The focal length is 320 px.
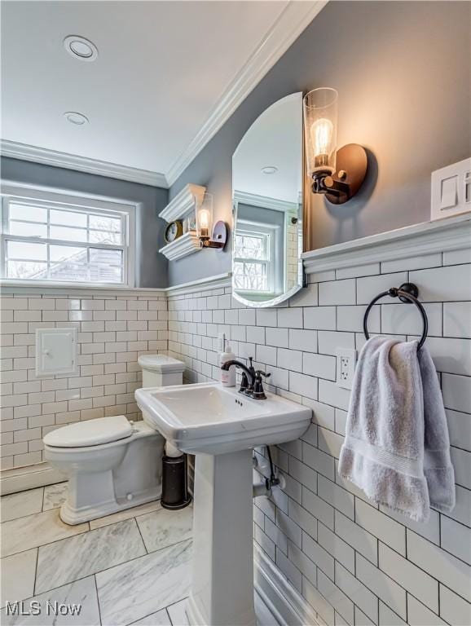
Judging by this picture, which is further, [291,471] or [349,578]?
[291,471]

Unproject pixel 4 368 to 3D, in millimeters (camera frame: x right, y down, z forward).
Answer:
(-1651, 393, 2295)

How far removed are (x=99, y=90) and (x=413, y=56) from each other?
5.22 feet

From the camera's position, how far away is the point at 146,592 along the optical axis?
1484 mm

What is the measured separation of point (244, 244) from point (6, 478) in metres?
2.33

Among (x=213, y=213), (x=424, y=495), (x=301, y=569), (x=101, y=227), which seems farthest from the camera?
(x=101, y=227)

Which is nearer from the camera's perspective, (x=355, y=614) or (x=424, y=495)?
(x=424, y=495)

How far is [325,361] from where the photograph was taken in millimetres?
1161

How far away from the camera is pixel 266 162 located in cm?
149

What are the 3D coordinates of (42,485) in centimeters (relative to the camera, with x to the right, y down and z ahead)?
(-143, 127, 238)

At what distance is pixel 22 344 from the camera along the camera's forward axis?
92.6 inches

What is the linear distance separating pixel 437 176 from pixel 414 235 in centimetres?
15

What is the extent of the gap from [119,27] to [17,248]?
5.78 ft

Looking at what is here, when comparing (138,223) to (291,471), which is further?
(138,223)

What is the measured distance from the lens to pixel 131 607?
141 centimetres

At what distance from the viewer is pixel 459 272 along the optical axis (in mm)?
765

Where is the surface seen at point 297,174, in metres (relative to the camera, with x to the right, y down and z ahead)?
(0.25, -0.55, 1.27)

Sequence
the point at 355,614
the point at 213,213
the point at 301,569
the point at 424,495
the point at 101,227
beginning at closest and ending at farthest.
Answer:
1. the point at 424,495
2. the point at 355,614
3. the point at 301,569
4. the point at 213,213
5. the point at 101,227

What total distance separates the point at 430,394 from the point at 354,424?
0.68 ft

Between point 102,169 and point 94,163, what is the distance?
0.07 m

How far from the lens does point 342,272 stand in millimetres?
1081

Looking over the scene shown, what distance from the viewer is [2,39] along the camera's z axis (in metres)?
1.43

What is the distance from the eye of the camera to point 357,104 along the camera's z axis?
1.04 m
